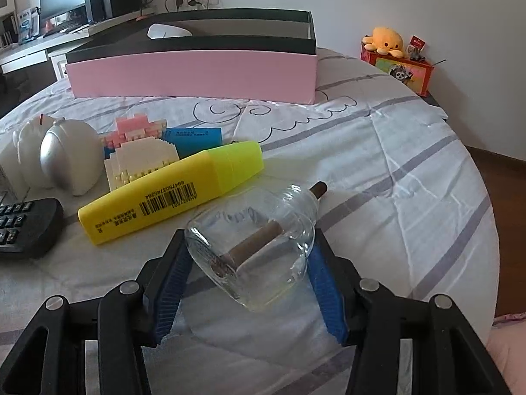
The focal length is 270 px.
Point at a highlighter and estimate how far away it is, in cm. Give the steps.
Location: (207, 175)
Opposite edges: (162, 167), (181, 212)
Span in pixels = √((181 − 162)² + (212 − 167)²) = 49 px
True span ≈ 2.4 cm
Distance = focal length × true span ÷ span in pixels = 270 × 2.4 ÷ 49 = 13.2 cm
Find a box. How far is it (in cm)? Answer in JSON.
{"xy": [250, 54], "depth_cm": 20.6}
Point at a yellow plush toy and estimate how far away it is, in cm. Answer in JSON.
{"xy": [384, 40], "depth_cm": 91.3}
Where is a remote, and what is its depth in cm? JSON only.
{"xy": [25, 229], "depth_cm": 10.2}
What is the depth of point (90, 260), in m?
0.106
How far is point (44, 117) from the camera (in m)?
0.135
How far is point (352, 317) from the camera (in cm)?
6.2
